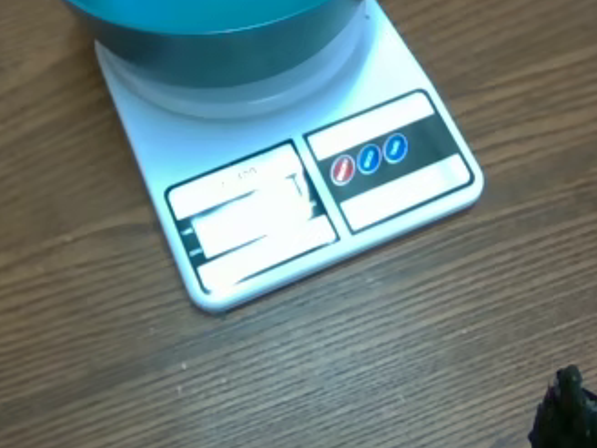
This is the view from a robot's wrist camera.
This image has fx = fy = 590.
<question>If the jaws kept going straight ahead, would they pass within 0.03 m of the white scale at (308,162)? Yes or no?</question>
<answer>No</answer>
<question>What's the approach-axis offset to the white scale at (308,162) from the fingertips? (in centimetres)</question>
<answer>19.6 cm</answer>
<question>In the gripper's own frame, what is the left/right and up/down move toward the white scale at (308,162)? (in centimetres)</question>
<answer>Right by 2.2 cm / down by 3.7 cm</answer>
